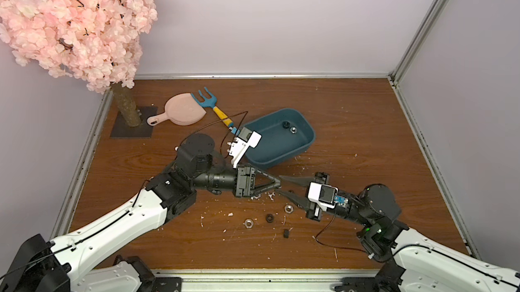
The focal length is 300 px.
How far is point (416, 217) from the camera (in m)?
0.873
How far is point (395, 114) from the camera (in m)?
1.124
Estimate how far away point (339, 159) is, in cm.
99.8
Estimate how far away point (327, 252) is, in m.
0.812
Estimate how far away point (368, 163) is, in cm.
98.0
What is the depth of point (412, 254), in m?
0.550
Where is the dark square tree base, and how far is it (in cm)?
(144, 129), 107.3 cm
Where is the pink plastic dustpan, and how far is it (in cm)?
(181, 109), 113.5 cm
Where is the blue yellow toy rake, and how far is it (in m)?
(207, 100), 1.148 m
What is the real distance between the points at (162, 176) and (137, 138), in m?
0.506
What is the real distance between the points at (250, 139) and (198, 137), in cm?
11.8
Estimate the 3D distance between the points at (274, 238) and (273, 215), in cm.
6.2
